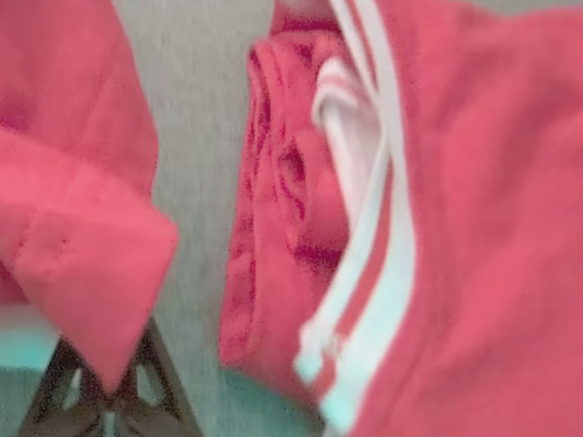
How far does the camera sit from the spot at pixel column 501, row 88, in inches?
Answer:
7.1
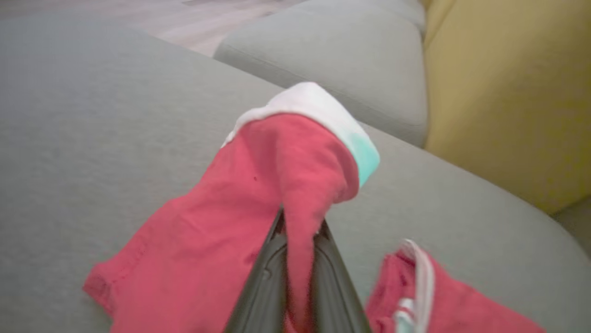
How far does the camera sit from the spot at pixel column 551, row 160, in inches?
Answer:
15.2
